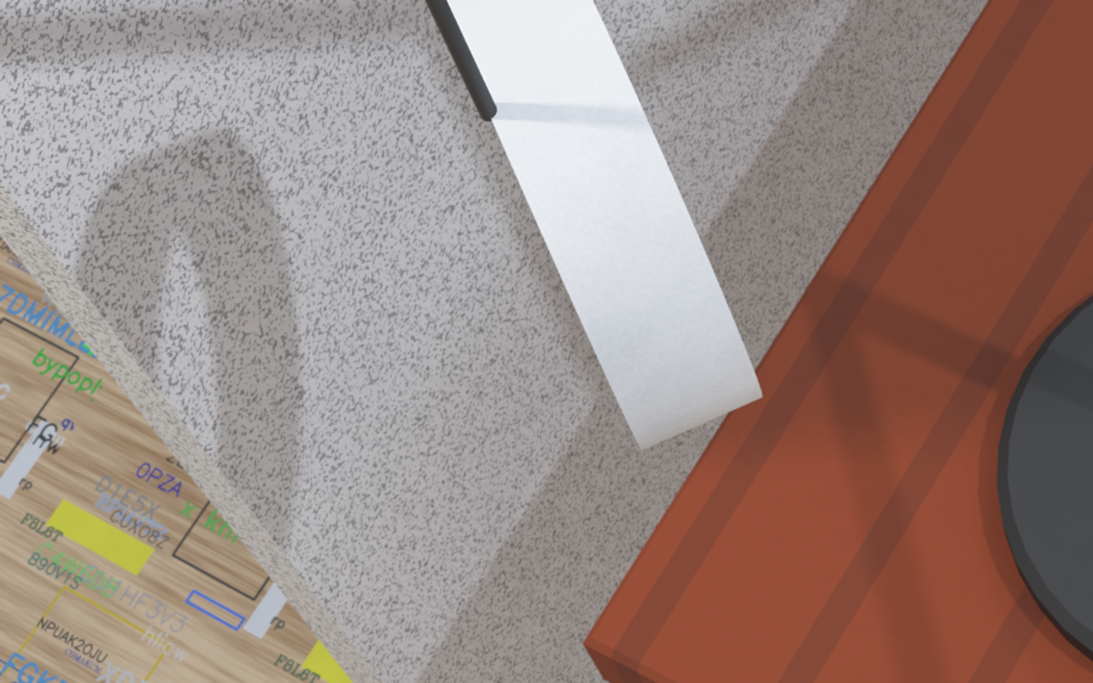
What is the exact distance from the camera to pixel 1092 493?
766 millimetres

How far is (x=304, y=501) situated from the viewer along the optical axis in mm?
859

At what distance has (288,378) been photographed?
2.701ft

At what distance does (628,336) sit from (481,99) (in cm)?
4.8

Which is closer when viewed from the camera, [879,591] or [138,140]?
[138,140]

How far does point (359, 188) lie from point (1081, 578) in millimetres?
210

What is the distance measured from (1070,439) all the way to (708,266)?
263mm

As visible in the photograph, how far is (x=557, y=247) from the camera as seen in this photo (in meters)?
0.53

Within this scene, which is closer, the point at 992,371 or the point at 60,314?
the point at 992,371

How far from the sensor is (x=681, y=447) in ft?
3.52

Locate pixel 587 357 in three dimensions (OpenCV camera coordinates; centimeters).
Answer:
(1.3, 0.5, 97.7)

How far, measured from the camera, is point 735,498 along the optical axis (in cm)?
80.3

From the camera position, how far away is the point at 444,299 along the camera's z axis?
880 millimetres

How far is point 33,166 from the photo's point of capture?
2.261 ft

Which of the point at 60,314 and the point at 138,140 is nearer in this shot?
the point at 138,140

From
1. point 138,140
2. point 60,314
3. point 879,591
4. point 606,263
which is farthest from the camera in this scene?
point 60,314

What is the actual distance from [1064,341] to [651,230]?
0.28 metres

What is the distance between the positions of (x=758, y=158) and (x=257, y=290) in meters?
0.28

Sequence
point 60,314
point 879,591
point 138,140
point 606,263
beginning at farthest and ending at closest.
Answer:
point 60,314
point 879,591
point 138,140
point 606,263

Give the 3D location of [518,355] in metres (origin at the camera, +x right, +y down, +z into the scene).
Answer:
(-0.008, 0.004, 0.935)

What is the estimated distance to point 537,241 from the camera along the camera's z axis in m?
0.92

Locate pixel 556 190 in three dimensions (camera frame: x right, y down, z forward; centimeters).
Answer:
(0.2, -2.5, 53.0)

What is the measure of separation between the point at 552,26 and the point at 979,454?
0.29 m
